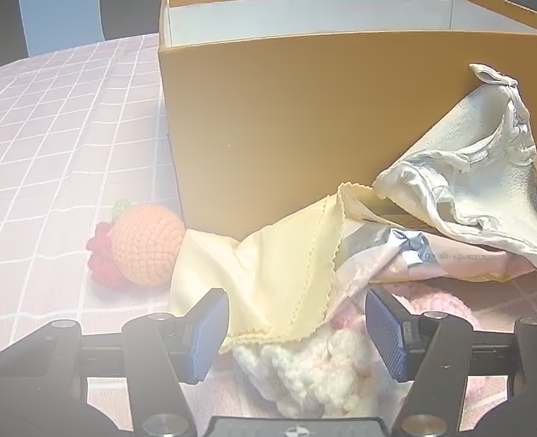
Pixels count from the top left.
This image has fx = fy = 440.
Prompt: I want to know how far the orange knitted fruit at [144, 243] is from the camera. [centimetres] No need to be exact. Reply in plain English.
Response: It's about 20 centimeters away.

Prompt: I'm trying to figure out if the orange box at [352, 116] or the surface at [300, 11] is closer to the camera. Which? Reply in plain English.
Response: The orange box at [352, 116], it seems.

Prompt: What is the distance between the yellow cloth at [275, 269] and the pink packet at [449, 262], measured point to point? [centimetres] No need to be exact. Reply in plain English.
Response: approx 8 centimeters

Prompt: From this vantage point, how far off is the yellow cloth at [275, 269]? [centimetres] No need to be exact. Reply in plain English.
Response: Roughly 20 centimeters from the viewpoint.

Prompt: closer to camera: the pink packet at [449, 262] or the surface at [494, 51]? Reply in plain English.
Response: The pink packet at [449, 262] is closer.

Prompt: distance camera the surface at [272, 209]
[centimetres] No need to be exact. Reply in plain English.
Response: 23 centimeters or so.

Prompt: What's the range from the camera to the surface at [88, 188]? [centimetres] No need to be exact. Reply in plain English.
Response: I'd say 30 centimeters.

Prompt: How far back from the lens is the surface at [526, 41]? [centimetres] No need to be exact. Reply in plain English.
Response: Around 20 centimeters.

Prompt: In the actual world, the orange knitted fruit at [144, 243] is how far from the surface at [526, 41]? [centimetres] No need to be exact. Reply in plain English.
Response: About 23 centimeters apart.

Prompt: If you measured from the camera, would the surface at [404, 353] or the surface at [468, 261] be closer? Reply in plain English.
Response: The closer one is the surface at [404, 353].

